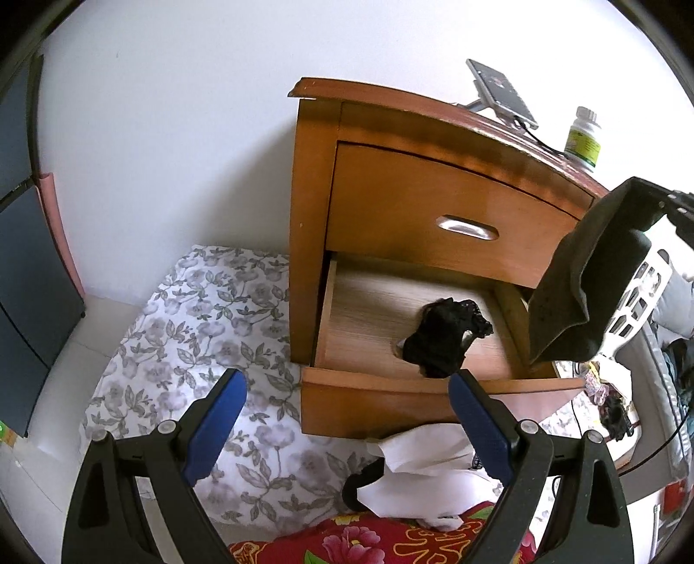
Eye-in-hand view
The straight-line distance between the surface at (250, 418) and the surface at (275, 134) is 651mm.
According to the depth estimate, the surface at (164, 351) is 484mm from the camera.
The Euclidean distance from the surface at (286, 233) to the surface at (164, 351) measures 477mm.
